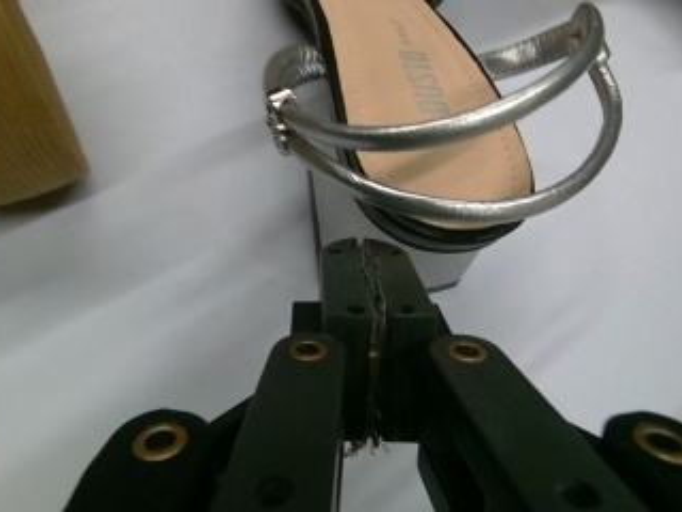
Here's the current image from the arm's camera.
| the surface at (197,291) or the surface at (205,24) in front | the surface at (197,291) |
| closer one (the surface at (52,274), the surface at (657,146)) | the surface at (52,274) |
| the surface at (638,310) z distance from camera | 175 mm |
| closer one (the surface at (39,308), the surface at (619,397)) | the surface at (39,308) |
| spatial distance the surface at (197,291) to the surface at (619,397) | 145 mm |
